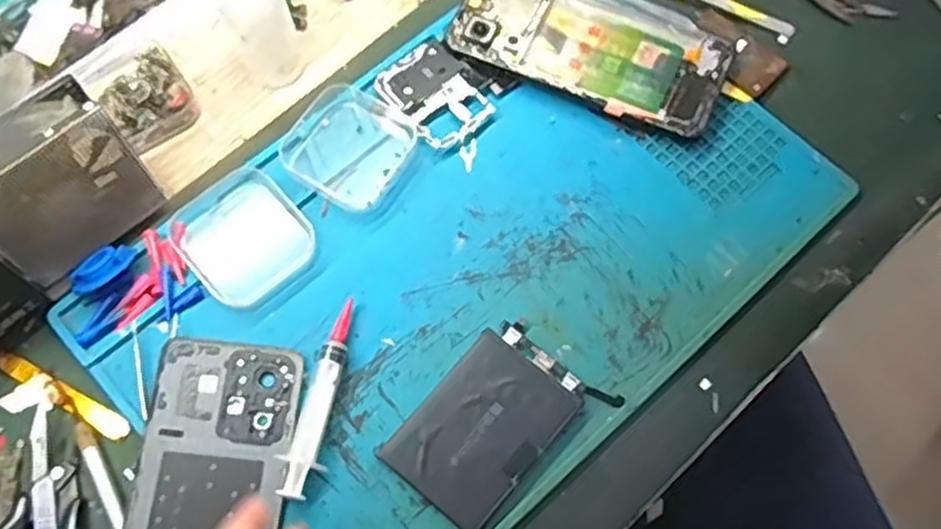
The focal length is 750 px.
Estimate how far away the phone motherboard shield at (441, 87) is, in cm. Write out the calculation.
Endpoints: (402, 57), (477, 132)
True span ≈ 6.2 cm
Span in pixels = √((477 − 402)² + (132 − 57)²) = 106 px
Distance = focal length × true span / span in pixels = 750 × 6.2 / 106 = 43.9 cm
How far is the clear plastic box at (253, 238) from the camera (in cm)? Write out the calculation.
Endpoints: (195, 276), (294, 202)
True span ≈ 6.7 cm
Span in pixels = √((294 − 195)² + (276 − 202)²) = 124 px
Distance = focal length × true span / span in pixels = 750 × 6.7 / 124 = 40.5 cm
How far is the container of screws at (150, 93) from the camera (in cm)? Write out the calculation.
Endpoints: (119, 58), (173, 138)
True span ≈ 5.6 cm
Span in pixels = √((173 − 119)² + (138 − 58)²) = 97 px
Distance = focal length × true span / span in pixels = 750 × 5.6 / 97 = 43.3 cm
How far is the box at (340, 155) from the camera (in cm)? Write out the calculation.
Endpoints: (302, 114), (395, 181)
True span ≈ 6.5 cm
Span in pixels = √((395 − 302)² + (181 − 114)²) = 115 px
Distance = focal length × true span / span in pixels = 750 × 6.5 / 115 = 42.4 cm
